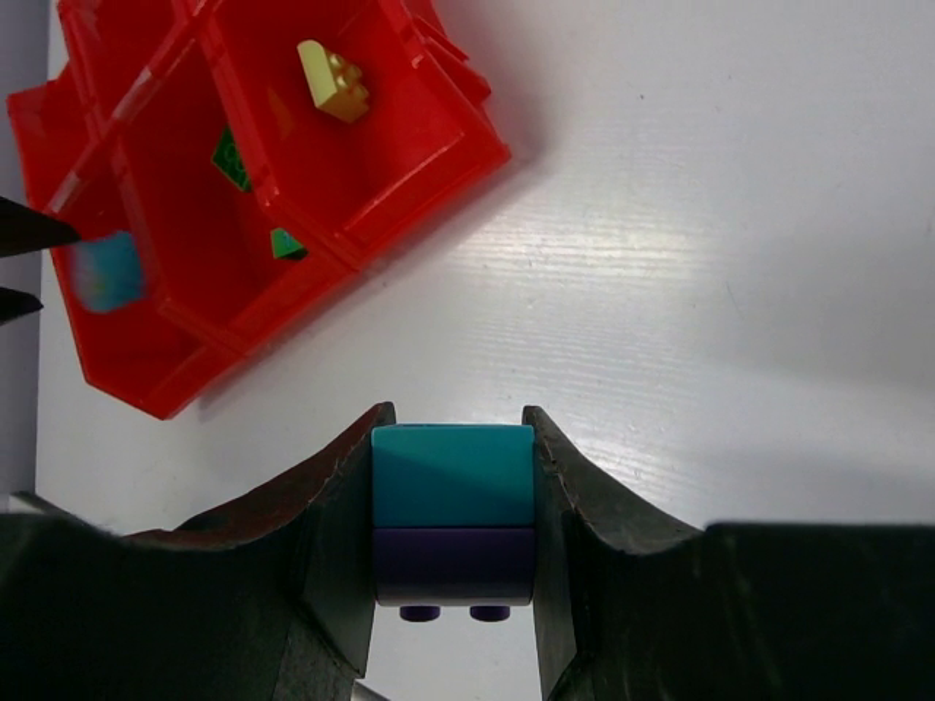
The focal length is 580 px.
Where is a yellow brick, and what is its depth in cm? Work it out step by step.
Position in the image: (339, 94)
Edge pixels: (309, 88), (359, 71)
Span in the image = √((359 − 309)² + (88 − 71)²) = 53 px
Real span ≈ 3.4 cm
Depth = focal length × real span / span in the image = 580 × 3.4 / 53 = 37.2 cm
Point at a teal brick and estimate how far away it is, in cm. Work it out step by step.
Position in the image: (440, 475)
Edge pixels: (452, 425), (452, 526)
Span in the image = 526 − 425 = 101 px
Real span ≈ 2.0 cm
Depth = focal length × real span / span in the image = 580 × 2.0 / 101 = 11.5 cm
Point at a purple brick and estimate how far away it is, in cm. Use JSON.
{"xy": [424, 565], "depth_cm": 11.1}
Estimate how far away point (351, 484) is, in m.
0.096
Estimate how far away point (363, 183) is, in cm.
37.5
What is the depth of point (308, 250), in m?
0.339
